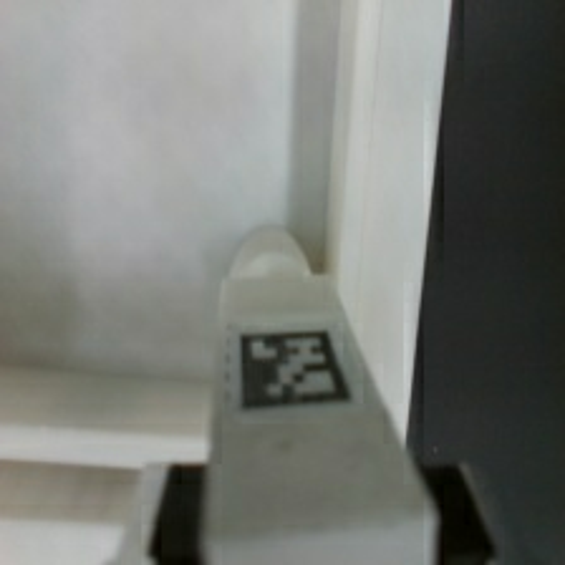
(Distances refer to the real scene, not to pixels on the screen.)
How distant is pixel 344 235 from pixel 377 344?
2.4 cm

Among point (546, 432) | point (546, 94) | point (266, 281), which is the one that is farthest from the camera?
point (546, 432)

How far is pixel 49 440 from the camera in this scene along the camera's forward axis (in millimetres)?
119

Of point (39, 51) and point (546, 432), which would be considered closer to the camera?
point (39, 51)

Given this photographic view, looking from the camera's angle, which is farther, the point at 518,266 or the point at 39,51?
the point at 518,266

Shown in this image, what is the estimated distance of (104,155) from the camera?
136mm

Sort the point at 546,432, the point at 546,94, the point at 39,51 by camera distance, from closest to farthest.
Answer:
the point at 39,51, the point at 546,94, the point at 546,432

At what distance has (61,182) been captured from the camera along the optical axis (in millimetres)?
136

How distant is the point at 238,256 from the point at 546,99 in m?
0.120

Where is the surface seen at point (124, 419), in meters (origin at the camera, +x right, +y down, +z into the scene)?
(-0.051, 0.025, 0.126)

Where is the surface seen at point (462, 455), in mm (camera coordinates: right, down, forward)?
(75, 42, 169)

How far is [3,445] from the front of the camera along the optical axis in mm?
117

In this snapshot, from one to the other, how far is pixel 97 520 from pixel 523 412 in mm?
174

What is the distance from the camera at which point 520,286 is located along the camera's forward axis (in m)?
0.161

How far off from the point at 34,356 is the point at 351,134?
0.119m

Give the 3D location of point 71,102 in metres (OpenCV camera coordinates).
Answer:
(-0.071, -0.033, 0.133)

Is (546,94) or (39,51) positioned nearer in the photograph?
(39,51)

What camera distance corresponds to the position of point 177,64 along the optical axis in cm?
13.5

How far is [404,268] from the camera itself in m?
0.126

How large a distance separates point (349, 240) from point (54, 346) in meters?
0.106

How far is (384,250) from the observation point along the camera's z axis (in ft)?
0.409

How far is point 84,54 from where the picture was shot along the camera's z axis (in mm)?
131

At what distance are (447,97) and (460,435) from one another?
0.258ft
